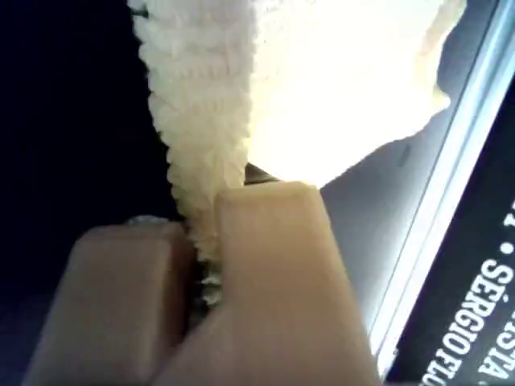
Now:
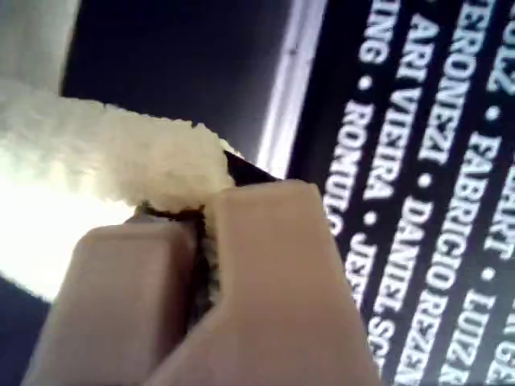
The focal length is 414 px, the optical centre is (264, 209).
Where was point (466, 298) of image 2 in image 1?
out of view
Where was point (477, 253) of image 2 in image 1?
out of view
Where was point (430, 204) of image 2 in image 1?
out of view
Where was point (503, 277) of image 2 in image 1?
out of view
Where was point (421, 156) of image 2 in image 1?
out of view
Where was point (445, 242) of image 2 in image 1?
out of view
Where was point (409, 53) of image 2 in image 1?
out of view
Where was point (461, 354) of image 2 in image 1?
out of view
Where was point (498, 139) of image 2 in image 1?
out of view
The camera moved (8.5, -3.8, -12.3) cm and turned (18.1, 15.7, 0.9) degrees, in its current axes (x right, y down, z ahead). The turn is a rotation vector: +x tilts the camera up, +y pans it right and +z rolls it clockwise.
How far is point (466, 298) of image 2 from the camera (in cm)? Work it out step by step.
In image 1: out of view, so can't triangulate
Estimated depth ≈ 43.4 cm
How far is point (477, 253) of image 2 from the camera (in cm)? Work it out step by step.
In image 1: out of view, so can't triangulate
Estimated depth ≈ 42.5 cm
